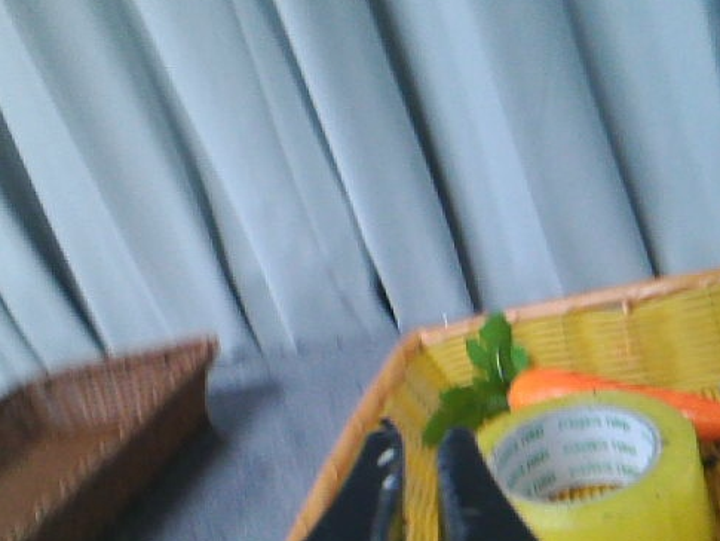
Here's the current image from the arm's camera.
Compared with the spot at column 5, row 296, is the spot at column 39, row 73 farther from the camera?

no

Compared with the spot at column 202, row 400, is the spot at column 159, row 223 farther from the camera?

yes

Compared with the spot at column 665, row 454, is the spot at column 14, row 205 farther from the camera?

yes

Estimate the distance that separates the spot at column 39, row 73 and the spot at column 5, row 296. Give it in cm.

roughly 26.8 cm

Estimate depth: the spot at column 394, row 216. Give it in cm.

roughly 65.0 cm

Tell me the distance between the spot at column 665, row 454 and the spot at column 202, row 400. Give it in cm.

roughly 40.2 cm

how far the spot at column 394, row 216 from the spot at column 14, row 205
Give it in cm.

roughly 40.8 cm

